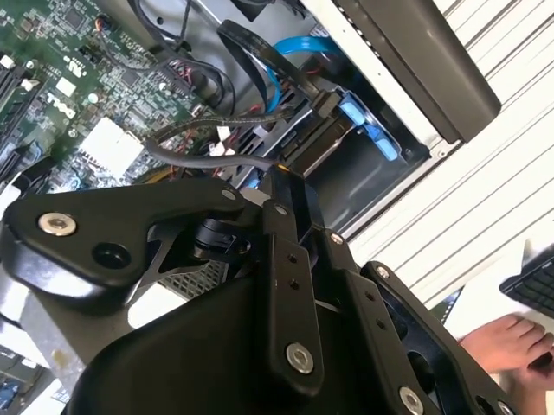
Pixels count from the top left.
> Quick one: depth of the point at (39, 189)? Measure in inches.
13.3 inches
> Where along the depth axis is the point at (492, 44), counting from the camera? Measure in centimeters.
33.7 centimeters
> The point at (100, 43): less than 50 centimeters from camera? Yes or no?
yes
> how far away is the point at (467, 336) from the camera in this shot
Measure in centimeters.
66.9 centimeters
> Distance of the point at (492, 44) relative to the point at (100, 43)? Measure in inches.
14.5 inches
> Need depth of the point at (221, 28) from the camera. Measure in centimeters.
16.4 centimeters
